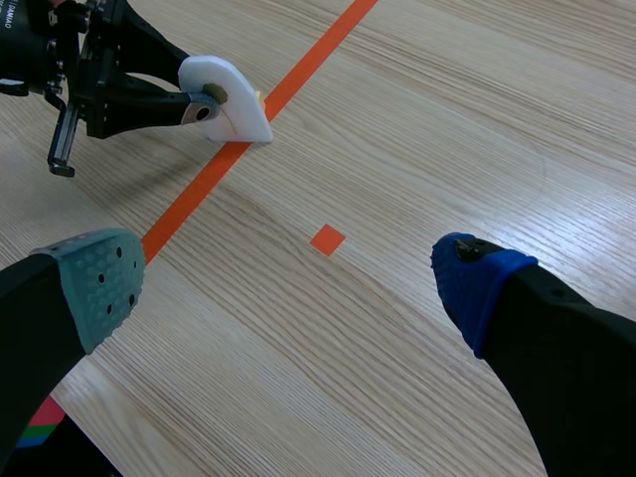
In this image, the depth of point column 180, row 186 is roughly 32.6 cm.
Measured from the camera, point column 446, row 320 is 26.5 cm away.
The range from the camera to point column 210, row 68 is 26.3 cm.
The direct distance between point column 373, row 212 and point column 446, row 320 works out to 9.5 cm.
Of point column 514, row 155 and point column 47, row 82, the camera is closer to point column 47, row 82.
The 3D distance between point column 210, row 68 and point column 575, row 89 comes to 28.9 cm.
